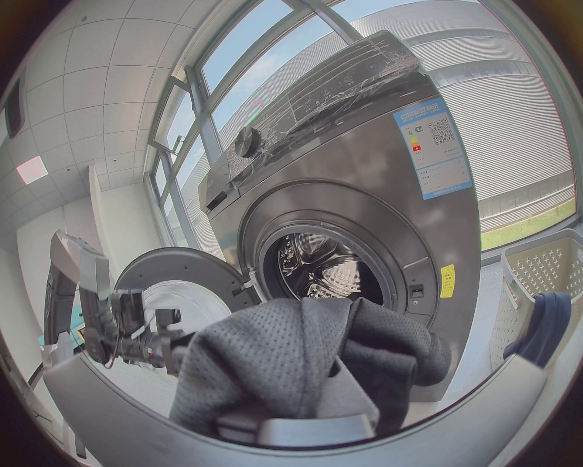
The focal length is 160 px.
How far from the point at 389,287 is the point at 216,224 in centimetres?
45.3

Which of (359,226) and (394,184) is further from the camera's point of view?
(359,226)

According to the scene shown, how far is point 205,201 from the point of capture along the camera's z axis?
41.6cm

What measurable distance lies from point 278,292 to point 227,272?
0.15 meters

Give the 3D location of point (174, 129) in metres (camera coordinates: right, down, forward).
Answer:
(-1.878, -1.651, 1.862)

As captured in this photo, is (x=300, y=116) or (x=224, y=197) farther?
(x=224, y=197)

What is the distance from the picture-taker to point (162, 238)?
286.9 cm

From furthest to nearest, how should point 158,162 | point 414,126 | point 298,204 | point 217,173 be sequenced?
point 158,162 > point 217,173 > point 298,204 > point 414,126

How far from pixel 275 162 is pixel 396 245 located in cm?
22.6

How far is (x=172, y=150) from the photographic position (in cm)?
186.6

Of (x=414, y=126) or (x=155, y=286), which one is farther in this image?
(x=155, y=286)

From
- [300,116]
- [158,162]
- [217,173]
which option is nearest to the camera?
[300,116]

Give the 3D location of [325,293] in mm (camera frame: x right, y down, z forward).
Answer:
(137, 249, 628)

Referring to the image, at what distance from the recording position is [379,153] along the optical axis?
16.5 cm

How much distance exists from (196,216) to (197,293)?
217.3 cm

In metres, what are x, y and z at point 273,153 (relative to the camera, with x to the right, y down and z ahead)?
(-0.031, -0.132, 0.243)

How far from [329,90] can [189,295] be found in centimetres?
49.0

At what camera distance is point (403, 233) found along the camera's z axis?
0.605 ft

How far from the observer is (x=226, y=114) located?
1264 millimetres

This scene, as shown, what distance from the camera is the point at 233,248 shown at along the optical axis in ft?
1.40

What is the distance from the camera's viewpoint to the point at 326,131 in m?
0.19

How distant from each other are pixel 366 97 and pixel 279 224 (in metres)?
0.25

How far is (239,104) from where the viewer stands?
115.1cm
